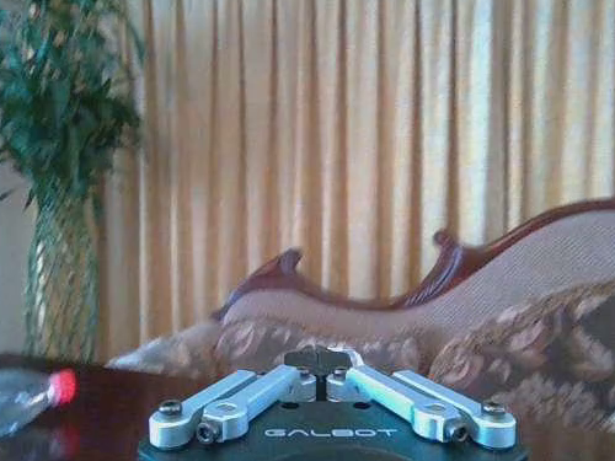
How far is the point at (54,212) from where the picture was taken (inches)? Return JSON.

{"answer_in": 78.7}

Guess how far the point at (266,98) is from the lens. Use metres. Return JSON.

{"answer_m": 2.448}

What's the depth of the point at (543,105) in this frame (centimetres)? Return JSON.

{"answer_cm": 209.9}

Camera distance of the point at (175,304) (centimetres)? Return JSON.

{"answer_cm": 260.4}

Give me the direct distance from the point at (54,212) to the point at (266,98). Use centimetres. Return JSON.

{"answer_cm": 113.4}

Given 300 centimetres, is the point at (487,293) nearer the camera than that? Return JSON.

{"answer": true}

